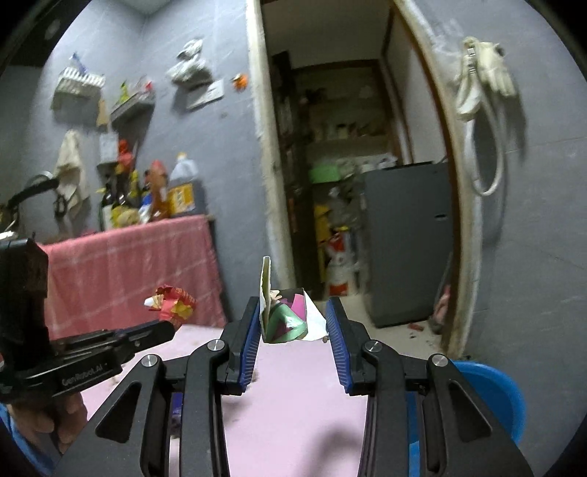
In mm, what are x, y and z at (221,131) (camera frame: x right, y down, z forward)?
(-259, -422, 739)

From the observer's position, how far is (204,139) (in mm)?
757

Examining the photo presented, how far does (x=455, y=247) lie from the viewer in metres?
0.727

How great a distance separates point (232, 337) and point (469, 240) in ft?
2.848

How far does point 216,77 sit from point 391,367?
1.013 m

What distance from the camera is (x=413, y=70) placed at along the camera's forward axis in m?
0.986

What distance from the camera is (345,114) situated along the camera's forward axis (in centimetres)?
178.2

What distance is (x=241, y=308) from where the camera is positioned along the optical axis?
85.5cm

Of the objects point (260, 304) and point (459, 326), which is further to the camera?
point (459, 326)

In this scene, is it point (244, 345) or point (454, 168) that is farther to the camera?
point (454, 168)

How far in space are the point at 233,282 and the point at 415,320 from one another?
39.54 inches

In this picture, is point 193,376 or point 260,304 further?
point 260,304

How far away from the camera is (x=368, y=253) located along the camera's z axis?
111.8 cm

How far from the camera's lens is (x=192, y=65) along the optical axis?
61.7 centimetres

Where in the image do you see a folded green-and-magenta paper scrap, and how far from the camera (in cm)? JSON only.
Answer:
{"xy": [288, 317], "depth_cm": 11.5}

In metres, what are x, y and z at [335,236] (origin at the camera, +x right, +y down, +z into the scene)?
(0.333, -0.058, 1.664)

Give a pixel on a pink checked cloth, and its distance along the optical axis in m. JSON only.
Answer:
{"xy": [128, 271], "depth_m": 0.411}

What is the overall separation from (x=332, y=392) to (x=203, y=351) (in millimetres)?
233

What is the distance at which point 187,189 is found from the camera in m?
0.722
